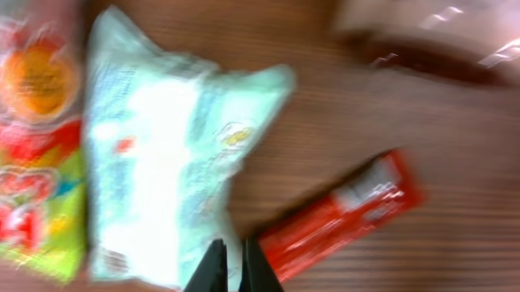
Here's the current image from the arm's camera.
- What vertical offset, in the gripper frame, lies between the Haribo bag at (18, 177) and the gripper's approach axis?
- Jog 1.6 centimeters up.
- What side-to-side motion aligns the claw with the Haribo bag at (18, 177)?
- Close to 8.2 centimeters to the left.
